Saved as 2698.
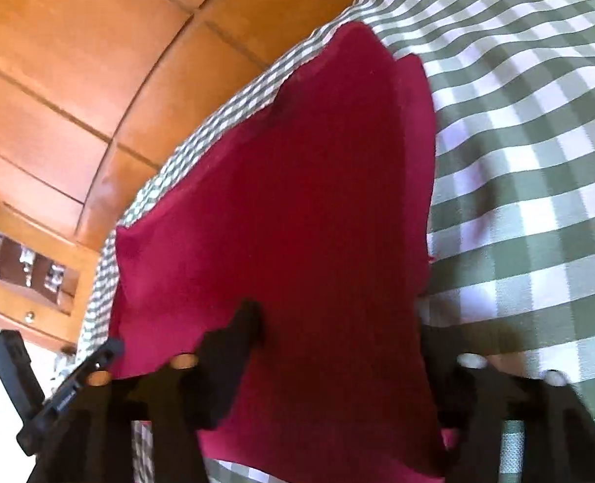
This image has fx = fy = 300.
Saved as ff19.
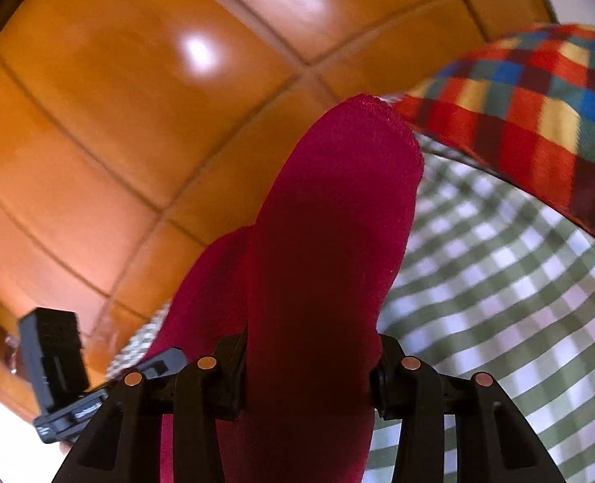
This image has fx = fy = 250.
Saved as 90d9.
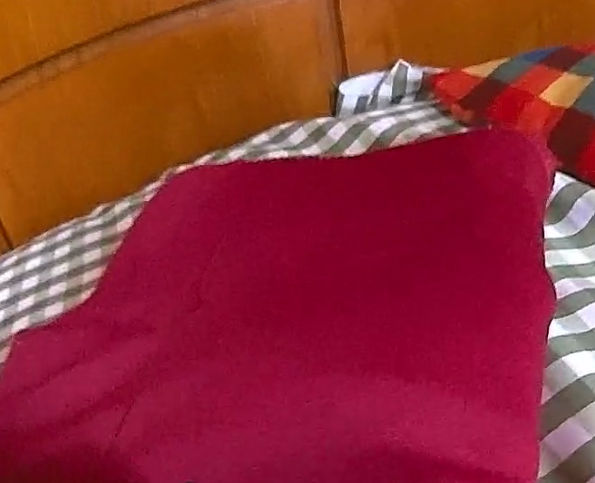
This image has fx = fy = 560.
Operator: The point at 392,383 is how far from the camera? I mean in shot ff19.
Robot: That's 0.069 meters.
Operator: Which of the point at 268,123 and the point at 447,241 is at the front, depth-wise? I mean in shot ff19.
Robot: The point at 447,241 is closest.
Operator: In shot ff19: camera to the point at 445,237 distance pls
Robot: It's roughly 0.178 meters from the lens.
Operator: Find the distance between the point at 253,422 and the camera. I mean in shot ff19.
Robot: Roughly 0.068 meters.
